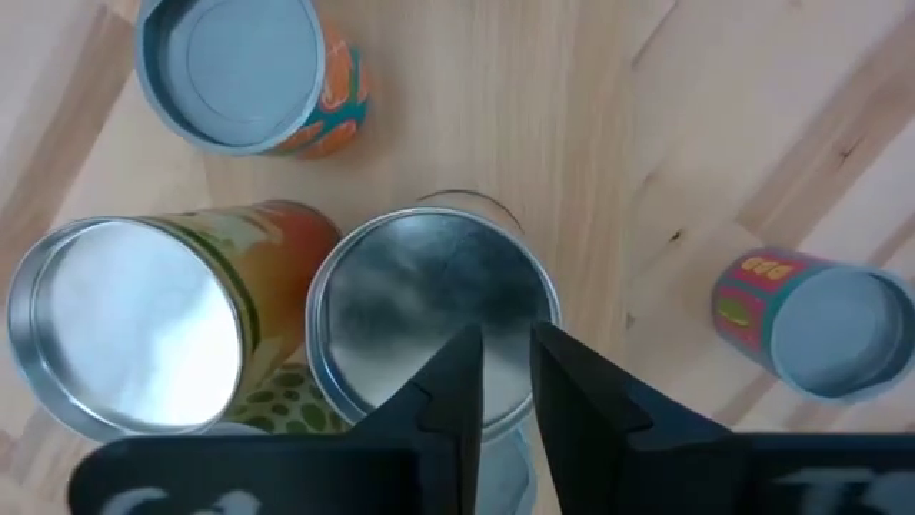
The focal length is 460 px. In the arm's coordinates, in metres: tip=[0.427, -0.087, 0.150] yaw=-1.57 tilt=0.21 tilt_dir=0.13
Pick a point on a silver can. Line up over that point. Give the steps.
Silver can: at (431, 272)
Spot straight below the gripper: (501, 326)
Error right in the picture ≈ -0.019 m
Error up in the picture ≈ 0.015 m
Picture right, in the arm's axes = (cos(yaw), sin(yaw)) = (cos(-1.57), sin(-1.57)) = (0.001, -1.000)
Picture up, in the arm's axes = (-sin(yaw), cos(yaw)) = (1.000, 0.001)
Move = error right * picture right + error up * picture up = -0.019 * (0.001, -1.000) + 0.015 * (1.000, 0.001) = (0.015, 0.019) m
New position = tip + move = (0.427, -0.087) + (0.015, 0.019) = (0.442, -0.068) m
Length of the move = sqrt(0.015^2 + 0.019^2) = 0.024 m
Lined up to begin with (within 0.02 m)? 0.024 >= 0.02, so no
